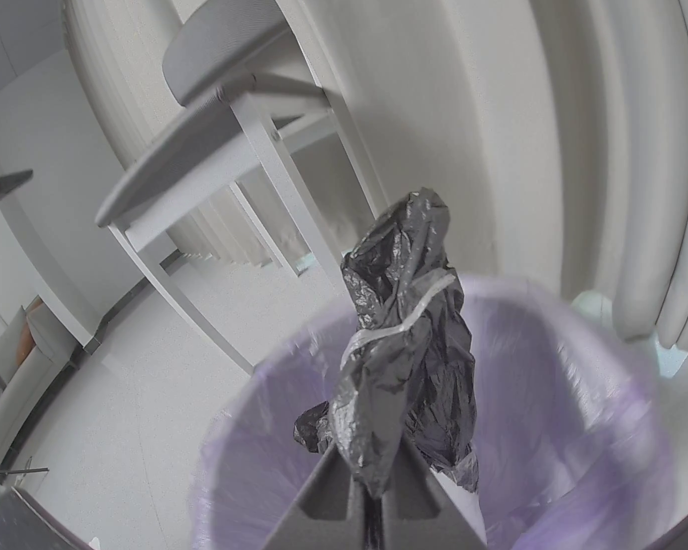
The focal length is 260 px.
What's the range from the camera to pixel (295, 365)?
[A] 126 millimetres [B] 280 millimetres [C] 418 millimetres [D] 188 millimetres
D
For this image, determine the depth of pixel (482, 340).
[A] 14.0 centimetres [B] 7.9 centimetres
A
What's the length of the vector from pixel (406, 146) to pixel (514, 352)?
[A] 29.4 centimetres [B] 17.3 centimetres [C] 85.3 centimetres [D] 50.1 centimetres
A
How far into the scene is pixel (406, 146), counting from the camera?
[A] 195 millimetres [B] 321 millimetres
B
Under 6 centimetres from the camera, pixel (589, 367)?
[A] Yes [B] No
B
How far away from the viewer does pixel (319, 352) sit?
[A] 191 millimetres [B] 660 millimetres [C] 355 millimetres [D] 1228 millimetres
A
